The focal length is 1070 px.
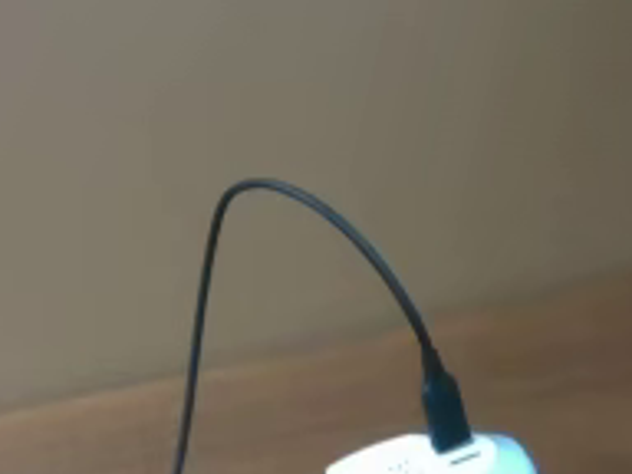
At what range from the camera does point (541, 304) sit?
0.621 metres

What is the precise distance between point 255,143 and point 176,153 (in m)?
0.044

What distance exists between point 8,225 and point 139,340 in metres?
0.101

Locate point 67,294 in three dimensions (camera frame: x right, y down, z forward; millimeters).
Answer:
(-145, 34, 623)

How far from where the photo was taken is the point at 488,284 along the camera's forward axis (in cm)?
64.3

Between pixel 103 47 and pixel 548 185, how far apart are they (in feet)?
0.858

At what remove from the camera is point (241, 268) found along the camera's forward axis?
2.059 feet

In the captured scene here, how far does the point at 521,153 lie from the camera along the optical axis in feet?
2.034

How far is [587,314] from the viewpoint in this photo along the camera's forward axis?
23.40 inches

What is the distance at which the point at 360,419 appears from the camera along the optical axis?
536 mm

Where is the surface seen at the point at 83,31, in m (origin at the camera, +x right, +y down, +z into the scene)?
(-0.123, -0.107, 0.580)

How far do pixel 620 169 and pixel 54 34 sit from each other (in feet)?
1.070

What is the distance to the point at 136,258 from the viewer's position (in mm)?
620

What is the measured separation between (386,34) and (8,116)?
21.0cm

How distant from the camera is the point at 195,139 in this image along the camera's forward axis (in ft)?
1.976

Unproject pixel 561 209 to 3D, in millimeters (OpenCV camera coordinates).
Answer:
(144, -15, 633)

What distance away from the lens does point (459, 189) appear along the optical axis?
62.4cm

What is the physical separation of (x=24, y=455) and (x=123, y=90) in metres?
0.205
